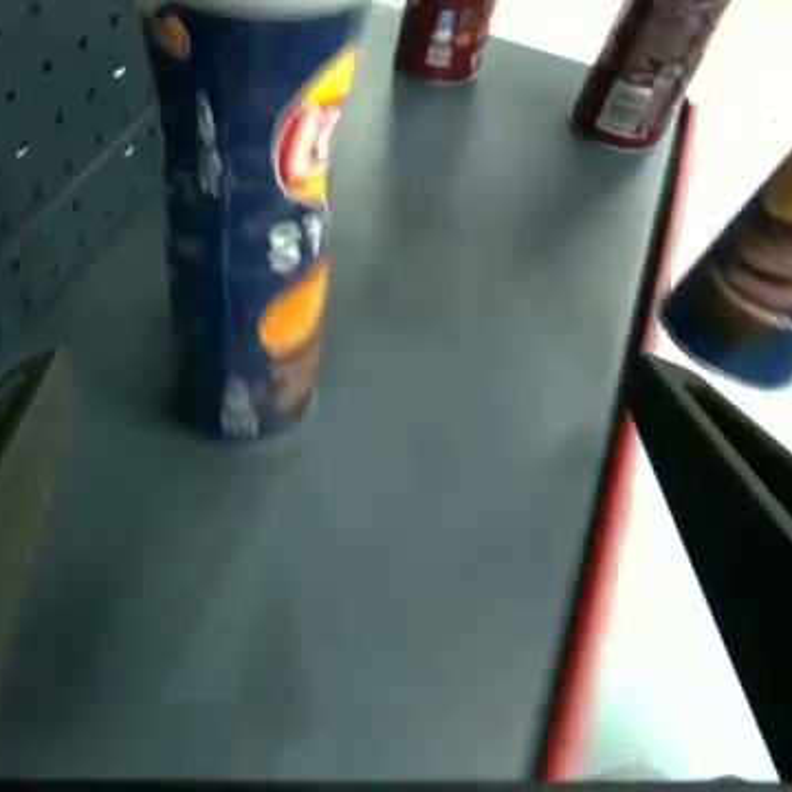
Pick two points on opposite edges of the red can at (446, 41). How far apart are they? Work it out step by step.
Actual size ≈ 6.3 cm
Edges: (399, 41), (487, 41)
Size in the image = 487 − 399 = 88 px
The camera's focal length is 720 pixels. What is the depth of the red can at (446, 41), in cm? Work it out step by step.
Distance from the camera = focal length × actual size ÷ size in the image = 720 × 6.3 ÷ 88 = 51.5 cm
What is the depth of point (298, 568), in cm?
30.3
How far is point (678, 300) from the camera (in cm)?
32.6
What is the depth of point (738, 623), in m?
0.096
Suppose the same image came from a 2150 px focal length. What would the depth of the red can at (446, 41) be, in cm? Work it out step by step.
Distance from the camera = focal length × actual size ÷ size in the image = 2150 × 6.3 ÷ 88 = 153.9 cm
